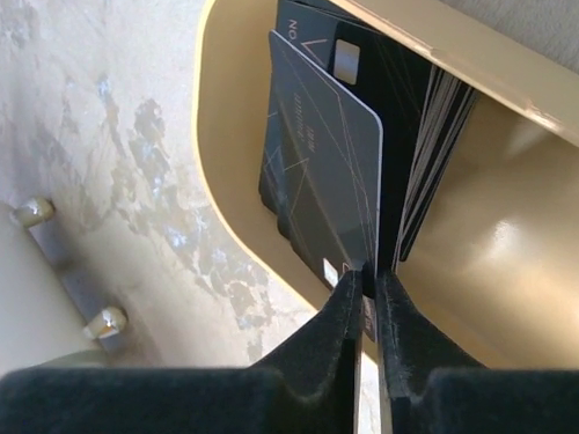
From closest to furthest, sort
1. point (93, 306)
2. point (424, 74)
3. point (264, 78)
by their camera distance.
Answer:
point (424, 74) < point (264, 78) < point (93, 306)

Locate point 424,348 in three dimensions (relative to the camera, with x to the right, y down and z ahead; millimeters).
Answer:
(23, 23, 84)

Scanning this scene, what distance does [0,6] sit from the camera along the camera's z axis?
1.342 ft

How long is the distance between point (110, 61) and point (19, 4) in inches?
4.64

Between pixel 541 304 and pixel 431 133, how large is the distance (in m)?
0.069

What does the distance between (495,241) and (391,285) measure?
2.11 inches

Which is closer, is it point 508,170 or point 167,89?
point 508,170

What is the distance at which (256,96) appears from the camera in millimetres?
189

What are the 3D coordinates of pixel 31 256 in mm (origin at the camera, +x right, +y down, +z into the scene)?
(-222, 35, 482)

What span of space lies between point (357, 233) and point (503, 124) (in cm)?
5.5

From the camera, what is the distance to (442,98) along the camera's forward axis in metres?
0.133

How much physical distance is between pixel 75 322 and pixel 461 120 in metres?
0.412

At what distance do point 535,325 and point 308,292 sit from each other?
0.257 ft

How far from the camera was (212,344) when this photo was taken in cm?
36.0

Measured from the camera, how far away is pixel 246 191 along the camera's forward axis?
20.2cm

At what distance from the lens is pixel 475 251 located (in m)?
0.165

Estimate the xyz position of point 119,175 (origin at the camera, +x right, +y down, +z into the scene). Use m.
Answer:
(-0.113, -0.028, 0.367)

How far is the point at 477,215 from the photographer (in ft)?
0.525

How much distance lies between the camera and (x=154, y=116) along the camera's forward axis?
0.985 ft

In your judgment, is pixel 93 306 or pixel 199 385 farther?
pixel 93 306

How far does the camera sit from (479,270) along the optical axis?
0.166m

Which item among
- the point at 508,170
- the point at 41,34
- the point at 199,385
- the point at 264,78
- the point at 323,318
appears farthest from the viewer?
the point at 41,34
